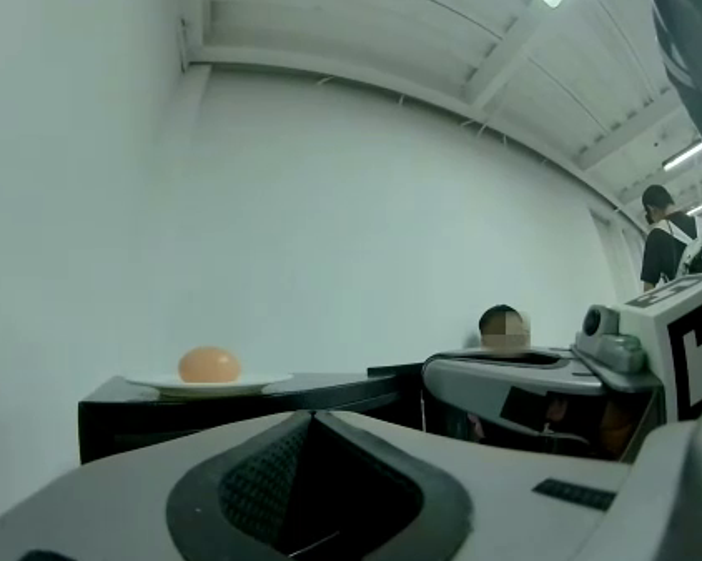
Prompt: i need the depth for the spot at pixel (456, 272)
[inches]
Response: Approx. 50.9 inches

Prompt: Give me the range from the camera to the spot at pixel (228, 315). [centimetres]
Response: Approx. 84.6 centimetres

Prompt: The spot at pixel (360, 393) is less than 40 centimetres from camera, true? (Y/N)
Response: Y

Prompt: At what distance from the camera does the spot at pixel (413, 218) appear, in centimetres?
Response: Approx. 127.4 centimetres

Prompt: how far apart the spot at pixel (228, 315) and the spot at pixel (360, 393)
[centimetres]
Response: Approx. 74.4 centimetres

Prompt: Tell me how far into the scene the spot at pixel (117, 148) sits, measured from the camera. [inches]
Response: Approx. 21.7 inches

